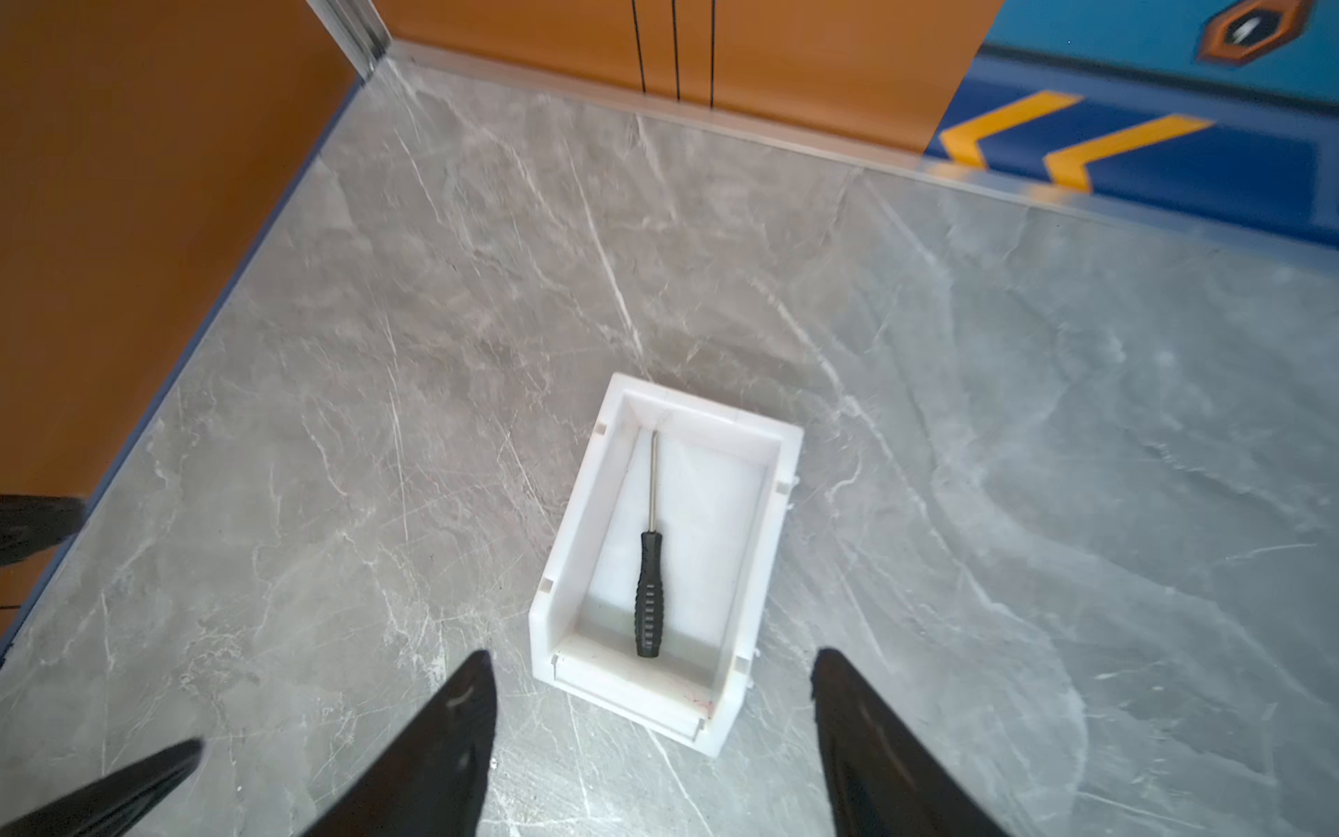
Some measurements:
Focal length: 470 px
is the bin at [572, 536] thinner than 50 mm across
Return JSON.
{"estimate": false}
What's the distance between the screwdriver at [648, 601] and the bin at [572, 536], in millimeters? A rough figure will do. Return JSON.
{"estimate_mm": 75}
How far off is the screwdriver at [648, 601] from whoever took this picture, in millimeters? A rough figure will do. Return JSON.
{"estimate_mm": 319}
